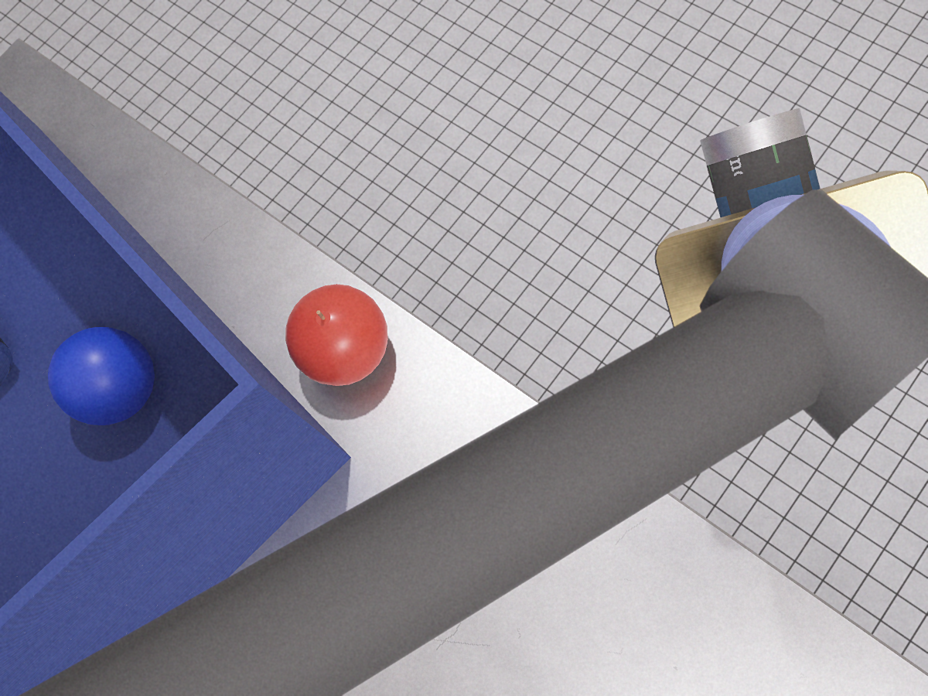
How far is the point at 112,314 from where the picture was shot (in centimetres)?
63.7

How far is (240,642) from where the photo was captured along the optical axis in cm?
20.0

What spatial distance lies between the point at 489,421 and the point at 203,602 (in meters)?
0.370

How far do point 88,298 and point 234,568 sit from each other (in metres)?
0.240

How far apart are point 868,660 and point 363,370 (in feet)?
1.136

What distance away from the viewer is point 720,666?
0.502m

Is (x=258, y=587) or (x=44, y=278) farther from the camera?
(x=44, y=278)

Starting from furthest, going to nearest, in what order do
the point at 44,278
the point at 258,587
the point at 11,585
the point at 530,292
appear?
the point at 530,292, the point at 44,278, the point at 11,585, the point at 258,587

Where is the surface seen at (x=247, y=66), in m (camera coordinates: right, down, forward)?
(-0.428, -0.556, 1.691)

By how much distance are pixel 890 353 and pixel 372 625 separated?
155mm

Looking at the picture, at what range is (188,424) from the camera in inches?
23.56

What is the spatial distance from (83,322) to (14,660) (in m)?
0.280

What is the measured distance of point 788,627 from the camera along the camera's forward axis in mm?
504

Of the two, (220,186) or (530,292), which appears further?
(530,292)

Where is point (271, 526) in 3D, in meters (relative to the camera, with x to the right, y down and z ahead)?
(-0.125, 0.116, 0.556)

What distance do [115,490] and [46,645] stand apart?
160 mm

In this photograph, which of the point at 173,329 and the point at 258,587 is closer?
the point at 258,587

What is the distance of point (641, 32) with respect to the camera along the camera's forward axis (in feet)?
5.200

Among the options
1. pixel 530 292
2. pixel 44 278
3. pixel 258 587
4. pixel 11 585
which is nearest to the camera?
pixel 258 587

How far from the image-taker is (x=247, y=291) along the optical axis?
0.630 m

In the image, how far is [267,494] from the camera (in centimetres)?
51.7

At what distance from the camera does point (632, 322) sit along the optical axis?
1402mm

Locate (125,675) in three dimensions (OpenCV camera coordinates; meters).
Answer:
(-0.078, 0.076, 0.198)
